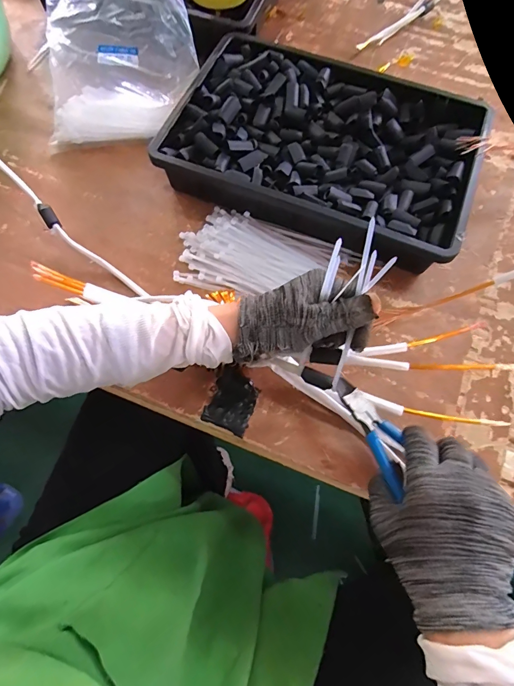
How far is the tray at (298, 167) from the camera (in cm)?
47.3
